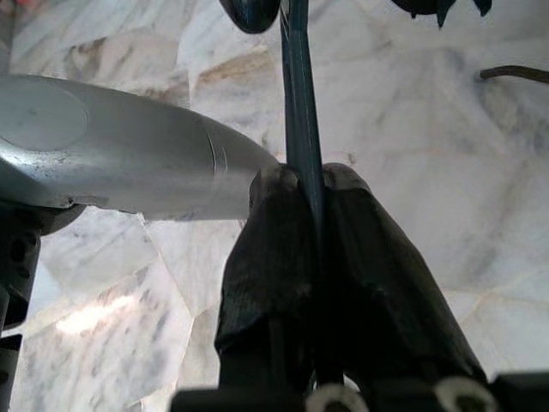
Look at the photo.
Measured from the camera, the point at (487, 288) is 0.648 m away.
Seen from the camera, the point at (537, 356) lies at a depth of 0.576 m.
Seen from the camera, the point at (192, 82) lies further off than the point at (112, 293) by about 0.250 m.
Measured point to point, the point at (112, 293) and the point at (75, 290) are 0.158 m apart.
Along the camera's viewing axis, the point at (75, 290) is 1.049 m out.
